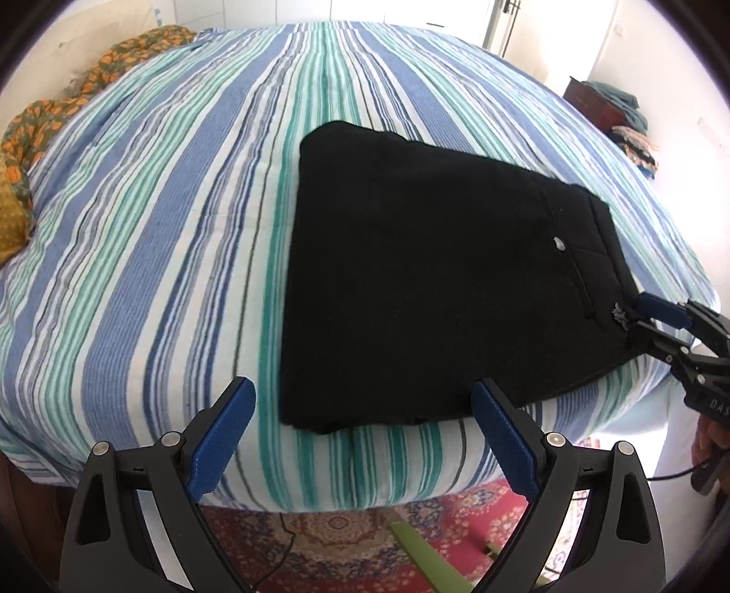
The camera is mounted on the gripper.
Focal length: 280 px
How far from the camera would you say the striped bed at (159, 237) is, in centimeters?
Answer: 19.4 centimetres
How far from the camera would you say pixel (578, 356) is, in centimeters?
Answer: 12.8 centimetres
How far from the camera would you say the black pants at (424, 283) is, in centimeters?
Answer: 14.0 centimetres
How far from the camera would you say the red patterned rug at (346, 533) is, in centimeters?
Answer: 44.8 centimetres
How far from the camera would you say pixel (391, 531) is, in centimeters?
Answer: 45.6 centimetres
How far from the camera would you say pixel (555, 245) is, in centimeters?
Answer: 16.2 centimetres
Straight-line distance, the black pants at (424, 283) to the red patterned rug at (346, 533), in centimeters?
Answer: 59.5 centimetres
